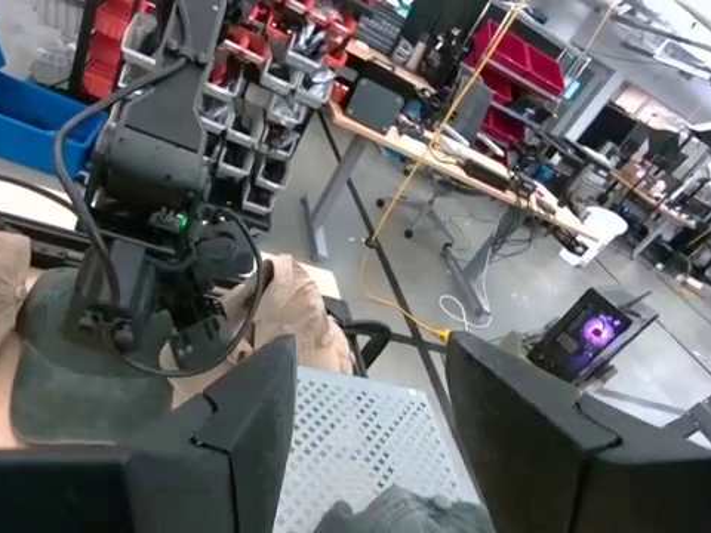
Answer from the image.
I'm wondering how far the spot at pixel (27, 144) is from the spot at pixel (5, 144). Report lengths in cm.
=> The distance is about 9.4 cm.
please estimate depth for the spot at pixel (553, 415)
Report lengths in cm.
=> I'd estimate 6.8 cm.
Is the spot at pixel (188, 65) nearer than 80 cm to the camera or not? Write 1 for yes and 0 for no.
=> 1
